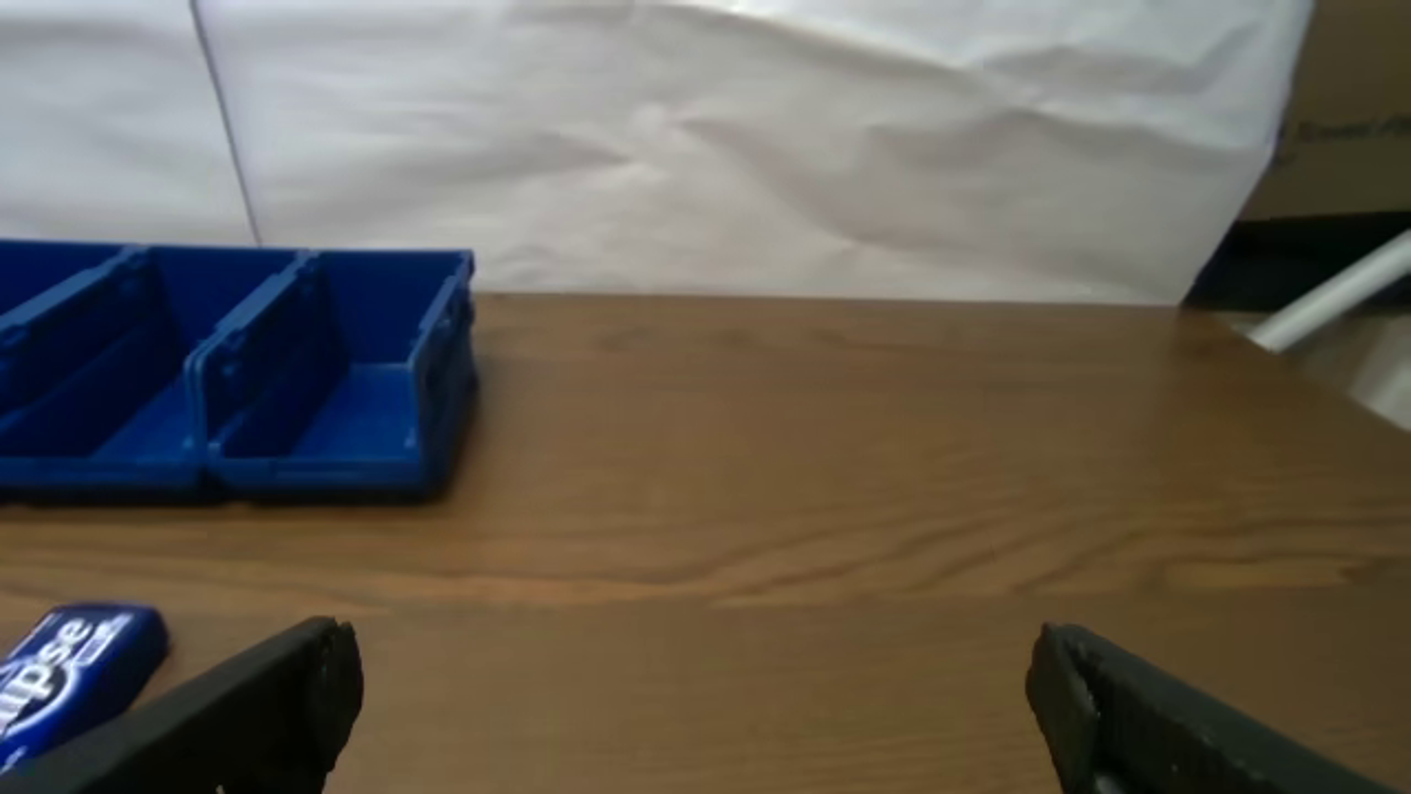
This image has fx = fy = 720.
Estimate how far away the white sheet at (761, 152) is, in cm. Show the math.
True size: about 78.4 cm
Opposite edges: (241, 152), (1271, 152)
Size in pixels = 1271 - 241 = 1030 px
Depth = focal length * true size / size in pixels = 720 * 78.4 / 1030 = 54.8 cm
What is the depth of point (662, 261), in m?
0.59
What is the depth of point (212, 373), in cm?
32.8
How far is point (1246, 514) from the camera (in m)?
0.40
